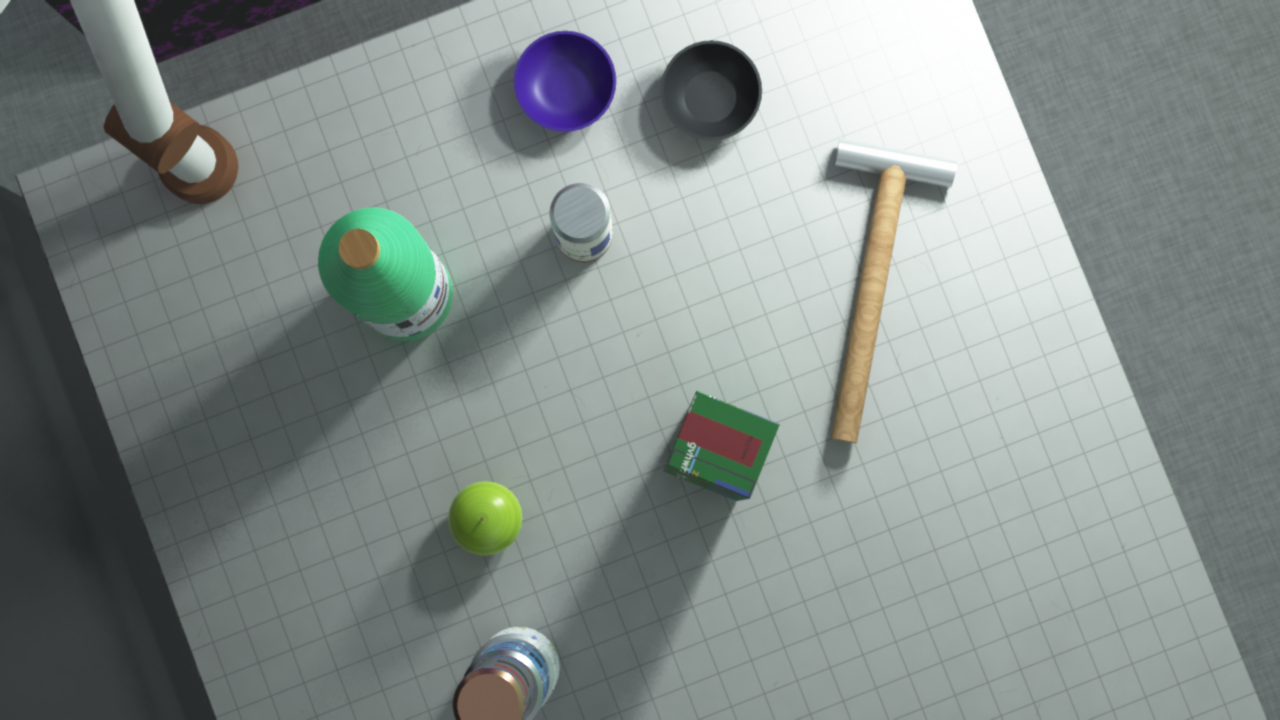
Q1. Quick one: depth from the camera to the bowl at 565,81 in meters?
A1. 1.84 m

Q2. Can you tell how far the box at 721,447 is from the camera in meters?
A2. 1.60 m

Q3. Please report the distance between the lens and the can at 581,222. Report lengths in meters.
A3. 1.70 m

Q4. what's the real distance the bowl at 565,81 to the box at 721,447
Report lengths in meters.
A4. 0.43 m

